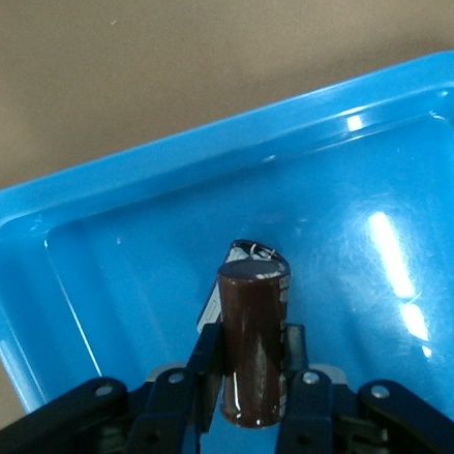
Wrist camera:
Check the length of the dark brown electrolytic capacitor located at [252, 283].
=> 6.3 centimeters.
Tell which is farther away: the tray located at [397, 182] or the dark brown electrolytic capacitor located at [252, 283].
=> The tray.
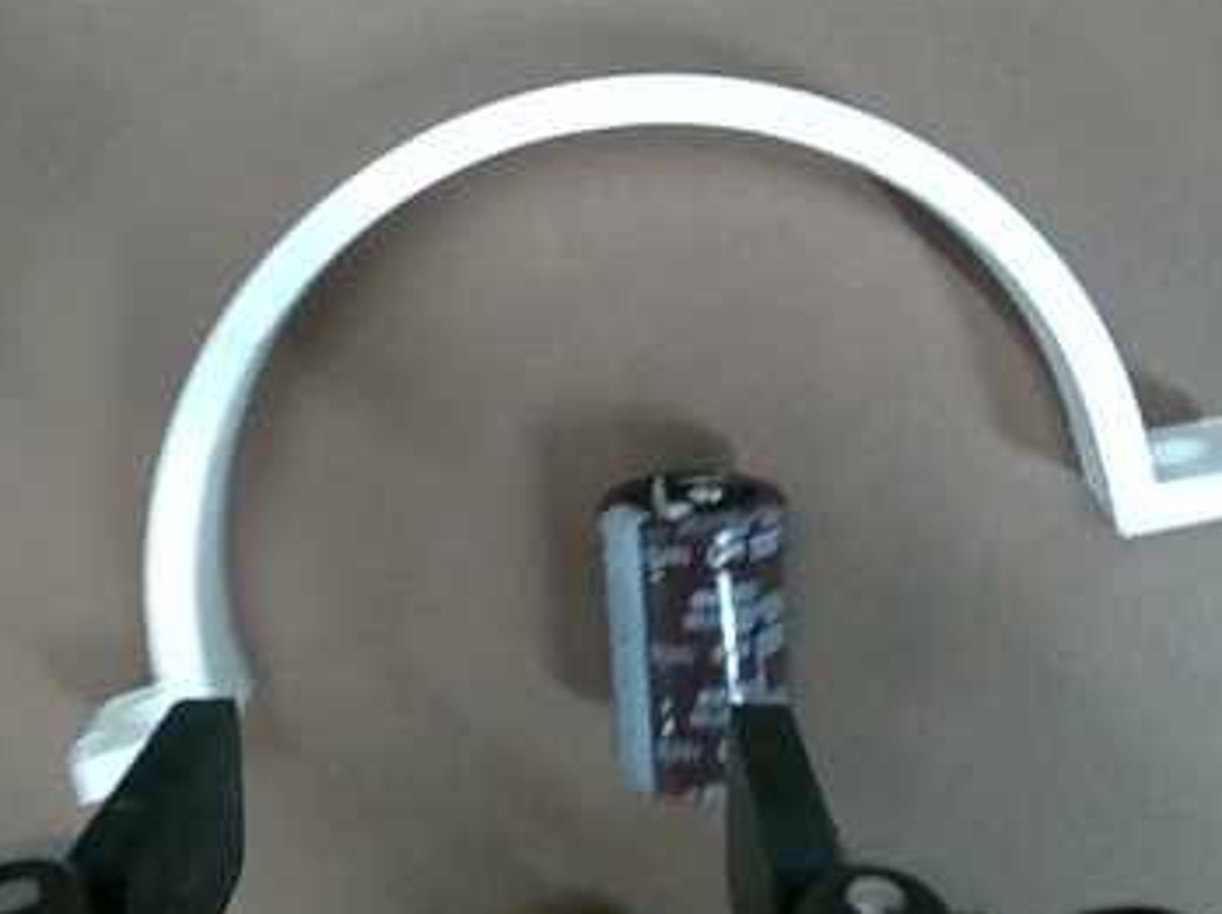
Check the length of the electrolytic capacitor located at [688, 541].
=> 5.2 centimeters.
